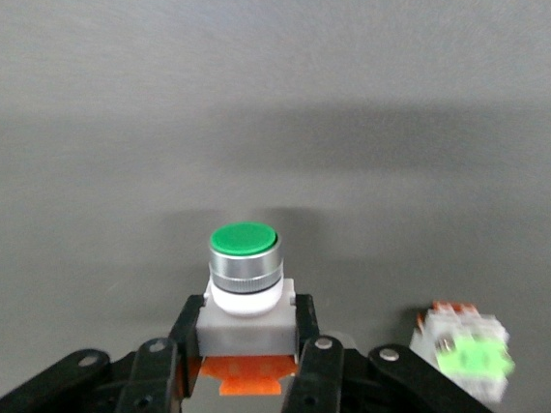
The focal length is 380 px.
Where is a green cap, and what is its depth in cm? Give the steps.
Pixel: (238, 239)
Edge pixels: (210, 238), (276, 238)
Span in pixels = 276 − 210 = 66 px
Physical span ≈ 2.5 cm
Depth = focal length × physical span / span in pixels = 380 × 2.5 / 66 = 14.4 cm
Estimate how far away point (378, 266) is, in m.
0.195
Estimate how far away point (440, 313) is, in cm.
19.2
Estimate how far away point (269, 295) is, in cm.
13.7
